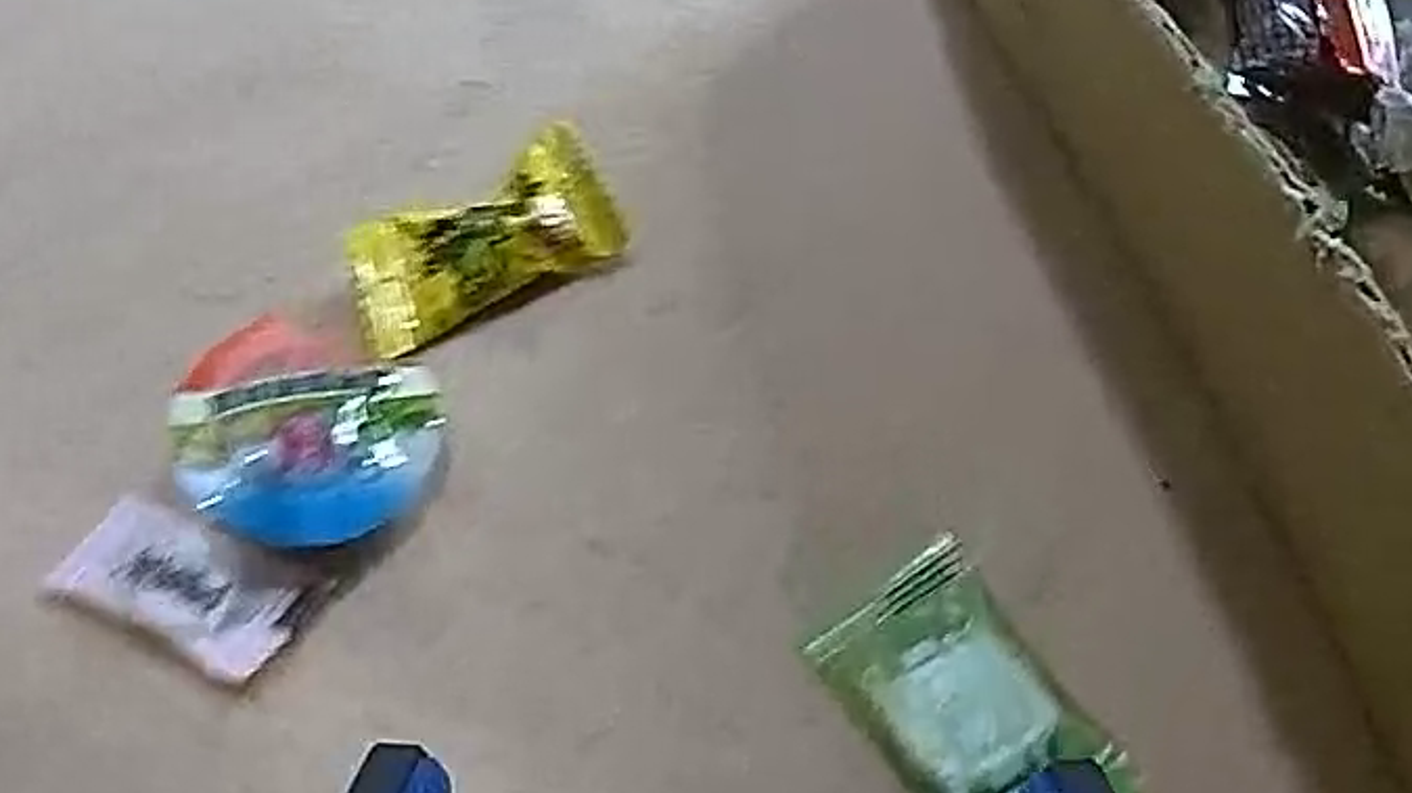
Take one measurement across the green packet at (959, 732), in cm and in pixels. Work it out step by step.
Actual size ≈ 2.2 cm
Edge pixels: (900, 774), (1046, 672)
Size in pixels = √((1046 - 900)² + (774 - 672)²) = 178 px
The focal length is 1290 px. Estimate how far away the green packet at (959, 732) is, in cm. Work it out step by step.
Distance from the camera = focal length × actual size / size in pixels = 1290 × 2.2 / 178 = 15.9 cm
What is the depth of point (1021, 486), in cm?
17.8
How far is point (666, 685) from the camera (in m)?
0.17
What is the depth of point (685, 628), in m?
0.17
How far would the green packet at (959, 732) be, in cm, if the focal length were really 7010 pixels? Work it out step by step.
Distance from the camera = focal length × actual size / size in pixels = 7010 × 2.2 / 178 = 86.6 cm
